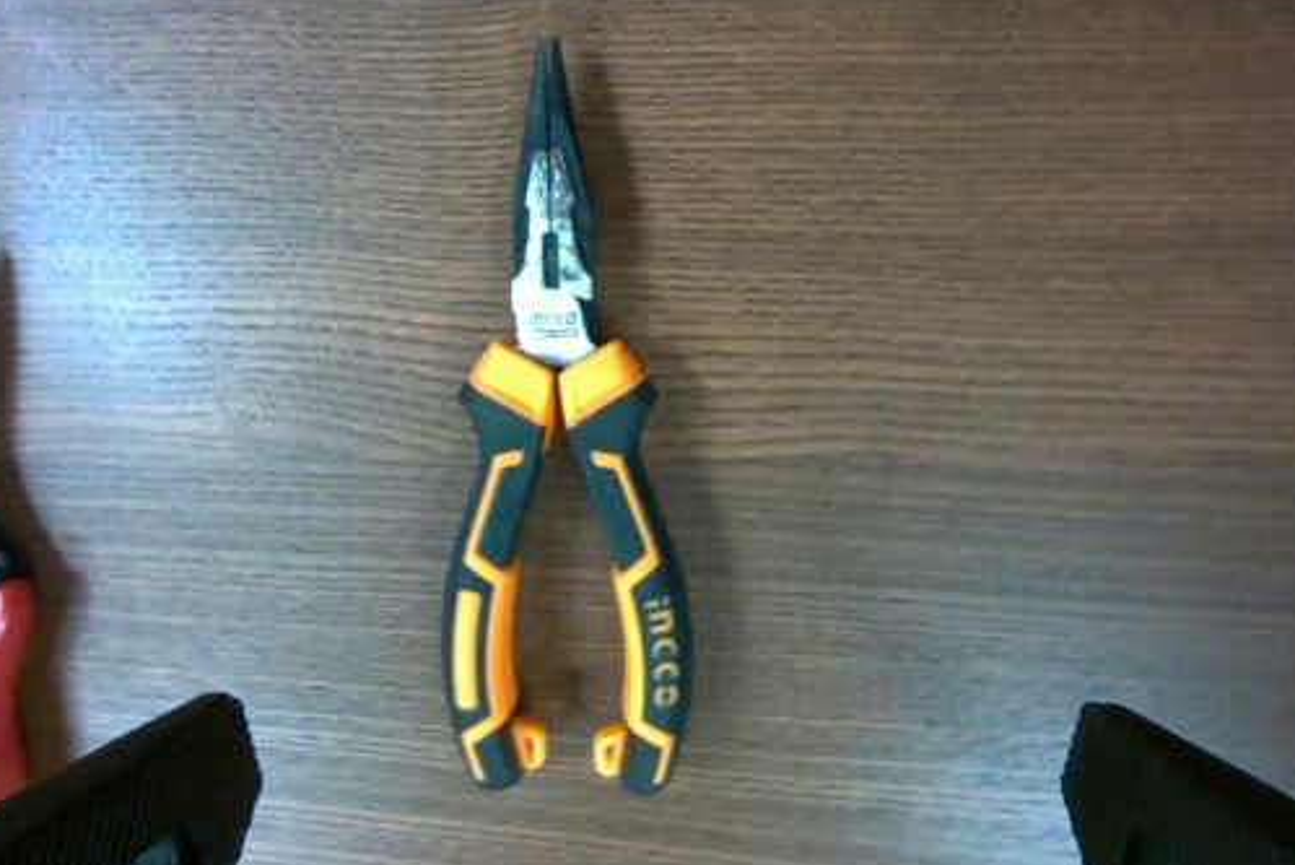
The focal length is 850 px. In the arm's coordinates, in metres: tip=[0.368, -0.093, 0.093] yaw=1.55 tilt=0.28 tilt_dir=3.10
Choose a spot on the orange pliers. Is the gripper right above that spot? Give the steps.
Orange pliers: pixel (603, 435)
Going straight down, the gripper lands at: (661, 535)
Offset right in the image: about -0.012 m
Offset up in the image: about 0.023 m
Image right, in the arm's axes = (cos(yaw), sin(yaw)) = (cos(1.55), sin(1.55)) = (0.021, 1.000)
Image up, in the arm's axes = (-sin(yaw), cos(yaw)) = (-1.000, 0.021)
Move = offset right * image right + offset up * image up = -0.012 * (0.021, 1.000) + 0.023 * (-1.000, 0.021) = (-0.023, -0.012) m
Target = tip + move = (0.368, -0.093) + (-0.023, -0.012) = (0.345, -0.105) m
Length of the move = sqrt((-0.023)^2 + (-0.012)^2) = 0.026 m
Lined up (within 0.02 m)? 0.026 >= 0.02, so no
